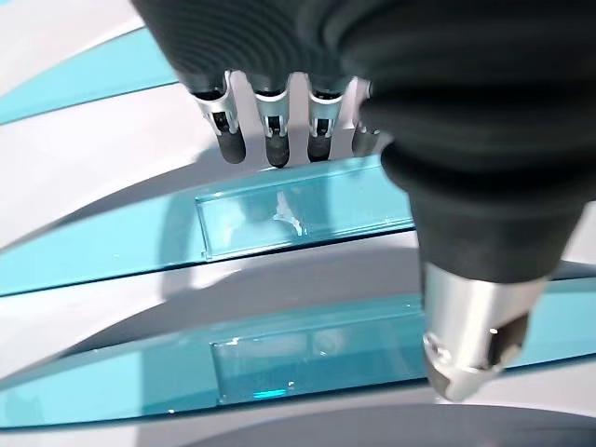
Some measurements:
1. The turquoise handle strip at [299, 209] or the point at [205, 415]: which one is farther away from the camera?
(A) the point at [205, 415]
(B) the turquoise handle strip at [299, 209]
B
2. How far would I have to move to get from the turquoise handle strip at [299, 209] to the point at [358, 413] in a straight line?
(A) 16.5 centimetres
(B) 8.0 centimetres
B
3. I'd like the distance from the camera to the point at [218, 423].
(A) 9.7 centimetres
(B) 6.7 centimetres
A
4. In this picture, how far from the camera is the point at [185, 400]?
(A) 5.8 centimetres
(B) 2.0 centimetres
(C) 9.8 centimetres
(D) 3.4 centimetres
C
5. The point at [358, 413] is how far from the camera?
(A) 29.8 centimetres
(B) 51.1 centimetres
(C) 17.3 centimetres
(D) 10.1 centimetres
D
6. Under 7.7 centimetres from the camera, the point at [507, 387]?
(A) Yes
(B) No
B
